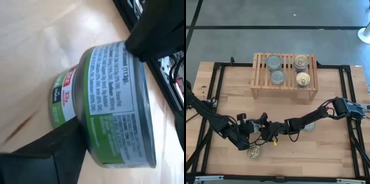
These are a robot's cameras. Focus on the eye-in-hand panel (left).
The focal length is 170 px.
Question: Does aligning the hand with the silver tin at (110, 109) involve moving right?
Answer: nope

